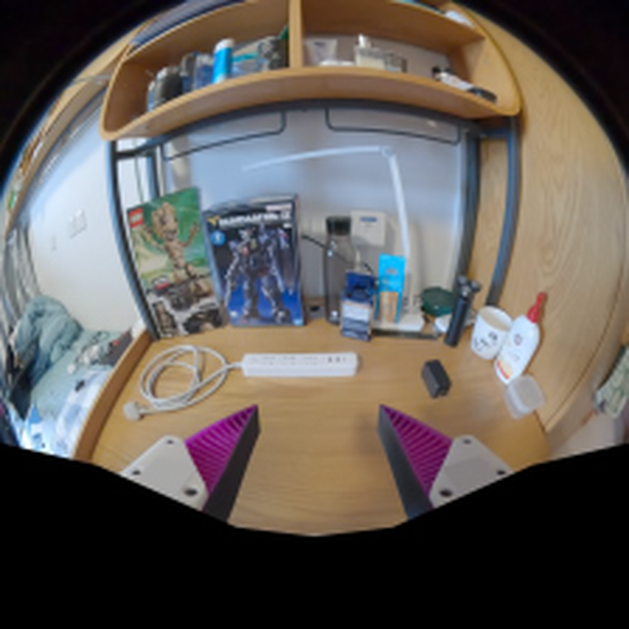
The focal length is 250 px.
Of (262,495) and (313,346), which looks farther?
(313,346)

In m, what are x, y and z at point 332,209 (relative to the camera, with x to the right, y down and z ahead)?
(0.046, -0.274, 0.603)

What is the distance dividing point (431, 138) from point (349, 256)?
0.385 m

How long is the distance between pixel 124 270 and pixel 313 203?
0.517 m

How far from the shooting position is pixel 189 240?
0.490m

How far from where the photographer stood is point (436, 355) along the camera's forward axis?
48.7 centimetres

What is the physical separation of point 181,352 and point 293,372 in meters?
0.294

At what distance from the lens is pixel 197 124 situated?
1.200 feet

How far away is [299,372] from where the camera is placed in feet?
1.510

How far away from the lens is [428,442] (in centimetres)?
10.0

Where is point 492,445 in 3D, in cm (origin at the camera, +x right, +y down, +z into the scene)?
(30.4, 22.5, 28.5)

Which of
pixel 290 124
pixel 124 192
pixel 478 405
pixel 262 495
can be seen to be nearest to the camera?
pixel 262 495

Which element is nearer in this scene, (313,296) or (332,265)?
(332,265)

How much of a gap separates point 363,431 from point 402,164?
61.8cm

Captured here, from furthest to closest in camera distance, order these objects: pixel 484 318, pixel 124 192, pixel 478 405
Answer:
pixel 124 192 → pixel 484 318 → pixel 478 405

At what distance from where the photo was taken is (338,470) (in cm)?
30.5

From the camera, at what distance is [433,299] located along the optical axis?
2.009 feet

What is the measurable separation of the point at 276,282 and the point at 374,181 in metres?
0.364

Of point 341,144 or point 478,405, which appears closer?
point 478,405

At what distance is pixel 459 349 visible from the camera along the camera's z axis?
492mm

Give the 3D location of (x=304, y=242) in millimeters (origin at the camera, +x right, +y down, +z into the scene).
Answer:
(-28, -194, 654)

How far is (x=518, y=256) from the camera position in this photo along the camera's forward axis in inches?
15.12

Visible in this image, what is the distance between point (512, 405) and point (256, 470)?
0.467 metres
